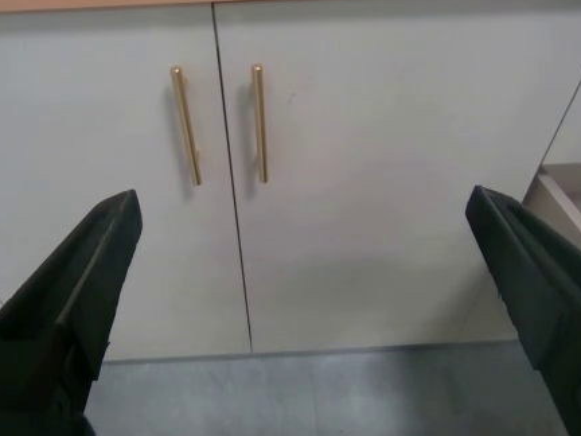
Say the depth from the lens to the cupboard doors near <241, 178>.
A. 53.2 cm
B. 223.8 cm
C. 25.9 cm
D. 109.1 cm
A

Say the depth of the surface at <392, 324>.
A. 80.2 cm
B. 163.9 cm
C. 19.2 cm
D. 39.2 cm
A

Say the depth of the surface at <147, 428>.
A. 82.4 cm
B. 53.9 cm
A

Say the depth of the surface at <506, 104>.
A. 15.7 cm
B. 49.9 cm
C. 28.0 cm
B

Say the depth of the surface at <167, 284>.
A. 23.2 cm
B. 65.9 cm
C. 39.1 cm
B

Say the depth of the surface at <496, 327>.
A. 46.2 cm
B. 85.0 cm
B

